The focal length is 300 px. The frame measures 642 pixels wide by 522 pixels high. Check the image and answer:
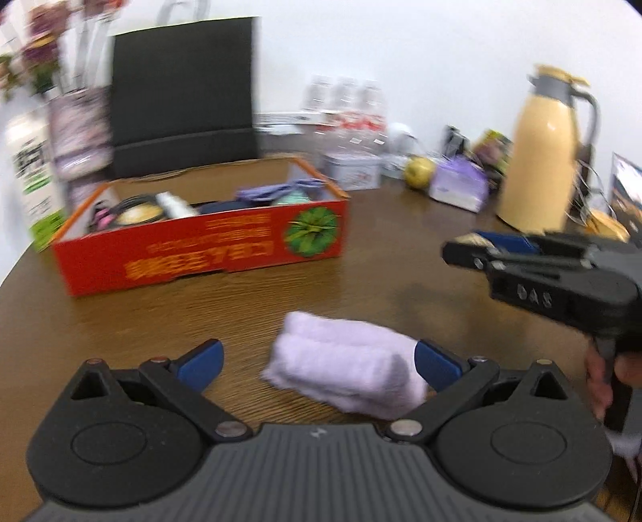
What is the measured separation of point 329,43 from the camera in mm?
512

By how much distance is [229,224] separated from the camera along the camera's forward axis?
275 mm

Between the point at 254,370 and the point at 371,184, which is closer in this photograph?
the point at 254,370

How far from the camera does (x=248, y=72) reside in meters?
0.40

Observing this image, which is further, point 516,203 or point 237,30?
point 516,203

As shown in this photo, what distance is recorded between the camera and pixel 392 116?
2.156ft

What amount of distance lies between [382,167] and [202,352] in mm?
655

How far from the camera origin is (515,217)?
0.45 metres

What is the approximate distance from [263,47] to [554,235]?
58.8 cm

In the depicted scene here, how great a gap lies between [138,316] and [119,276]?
0.182 ft

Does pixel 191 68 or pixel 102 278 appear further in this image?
pixel 191 68

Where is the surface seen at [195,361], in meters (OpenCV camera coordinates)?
(-0.049, 0.037, 0.108)

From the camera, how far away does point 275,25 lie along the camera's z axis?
453 mm

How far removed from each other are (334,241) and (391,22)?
60.6 centimetres

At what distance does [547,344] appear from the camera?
0.734ft

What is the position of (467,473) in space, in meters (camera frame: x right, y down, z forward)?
(0.028, 0.039, 0.042)

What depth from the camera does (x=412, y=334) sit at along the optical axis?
0.24 m

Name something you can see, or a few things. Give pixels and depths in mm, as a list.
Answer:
- yellow thermos (542, 157): 370 mm
- folded pale lilac towel (345, 361): 164 mm
- red box (201, 249): 279 mm
